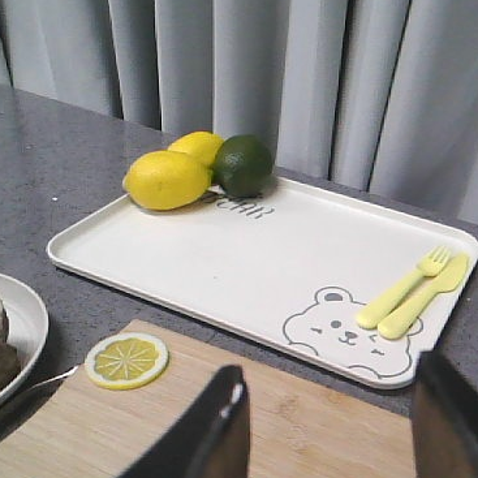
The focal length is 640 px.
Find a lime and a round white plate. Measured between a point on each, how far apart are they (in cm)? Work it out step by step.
Lime: pixel (242, 167), depth ≈ 70.1 cm
Round white plate: pixel (25, 310), depth ≈ 52.2 cm
Difference in the image plane ≈ 20.3 cm
Depth difference = 70.1 − 52.2 = 17.9 cm
Total distance = √(difference in the image plane² + depth difference²) = √(20.3² + 17.9²) = 27.1 cm
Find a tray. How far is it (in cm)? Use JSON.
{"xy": [280, 268], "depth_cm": 62.5}
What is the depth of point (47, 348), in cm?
51.0
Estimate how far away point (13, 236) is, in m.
0.640
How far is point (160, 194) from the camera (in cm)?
67.0
